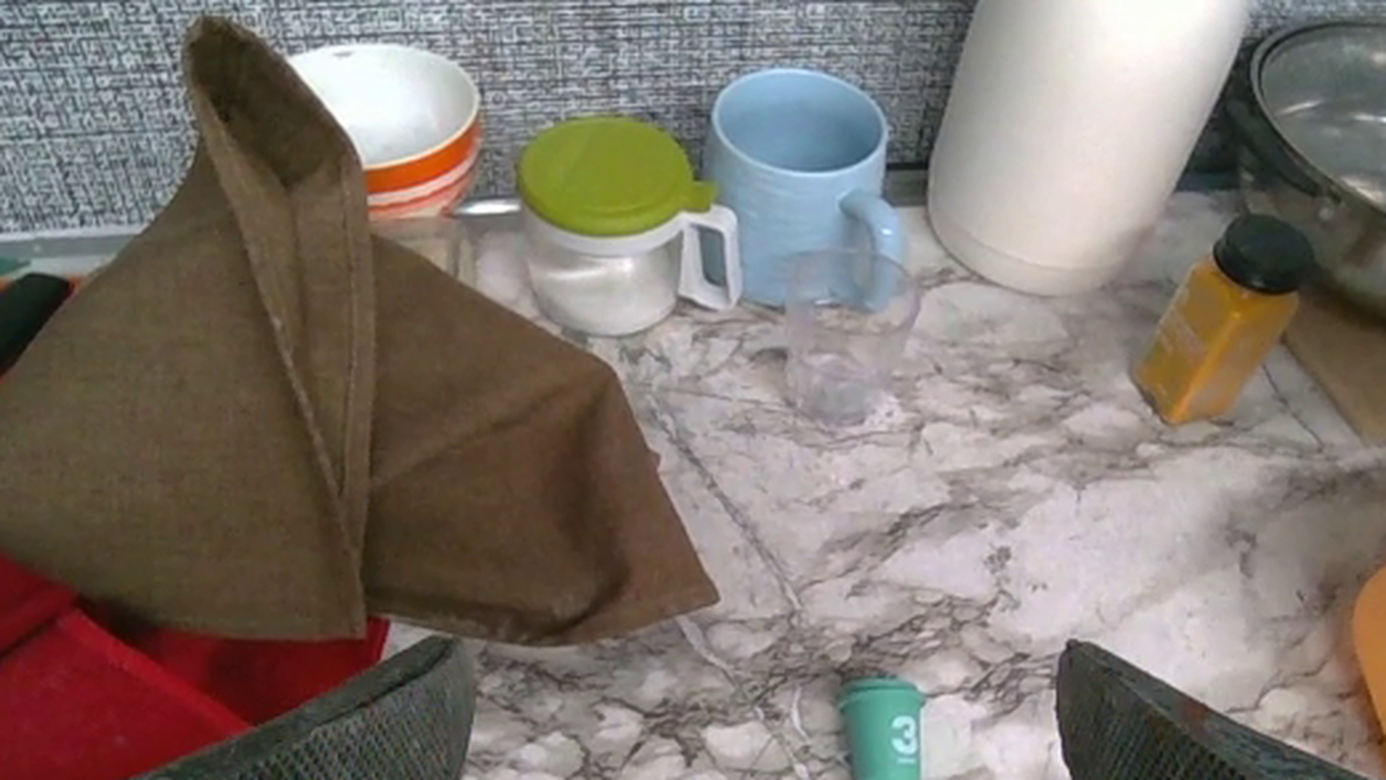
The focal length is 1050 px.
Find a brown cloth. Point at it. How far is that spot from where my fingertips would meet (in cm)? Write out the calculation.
Where the fingertips would meet: at (726, 662), depth ≈ 15.0 cm
Brown cloth: at (277, 432), depth ≈ 40.8 cm
Forward = object depth - fingertip depth = 40.8 - 15.0 = 25.8 cm
Right of the fingertips ≈ -18.8 cm
Down from the fingertips ≈ -5.9 cm
Distance = √(forward² + right² + down²) = √(25.8² + (-18.8)² + (-5.9)²) = 32.5 cm
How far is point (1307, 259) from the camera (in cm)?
48.1
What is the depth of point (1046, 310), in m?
0.597
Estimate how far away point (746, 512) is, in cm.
49.5
